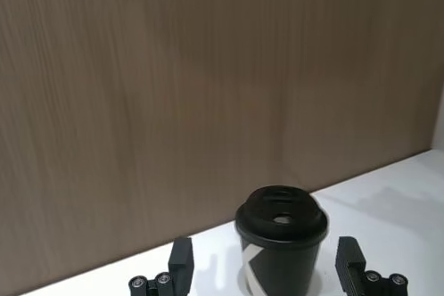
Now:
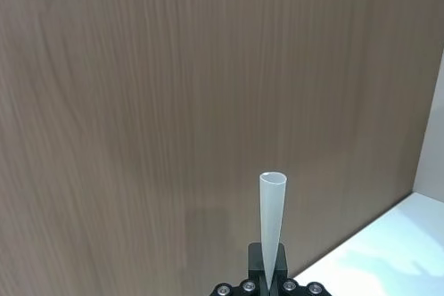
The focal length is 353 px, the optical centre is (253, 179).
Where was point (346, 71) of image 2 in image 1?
[354, 0]
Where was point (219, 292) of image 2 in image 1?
on the gripper
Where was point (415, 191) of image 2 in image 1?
[433, 147]
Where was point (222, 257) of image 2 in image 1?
[236, 149]
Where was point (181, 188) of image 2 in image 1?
[201, 69]
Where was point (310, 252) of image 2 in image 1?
[322, 178]
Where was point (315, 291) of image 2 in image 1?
on the gripper
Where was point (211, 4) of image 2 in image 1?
out of view
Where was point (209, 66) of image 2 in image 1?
out of view
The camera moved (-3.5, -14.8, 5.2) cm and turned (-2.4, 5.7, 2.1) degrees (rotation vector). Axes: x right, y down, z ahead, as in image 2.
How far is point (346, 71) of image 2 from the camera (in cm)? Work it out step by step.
Same point in image 1: (354, 0)
Lens distortion: small
With the camera's turn undone = (354, 0) rotated by (2.4, -5.7, -2.1) degrees = (312, -18)
Parallax in y = -18 - 71 = -89 px
Pixels from centre = -18 - 179 = -197 px
Depth = (focal length * move down - pixels from centre * move ahead) / parallax = (353 * (-14.8) - (-197) * 5.2) / (-89) = (-5224.4 - (-1024.4)) / (-89) = -4200 / (-89) = 47.2 cm
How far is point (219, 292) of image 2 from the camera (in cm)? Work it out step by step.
Same point in image 1: it moves with the camera, so can't triangulate
Depth ≈ 13.7 cm
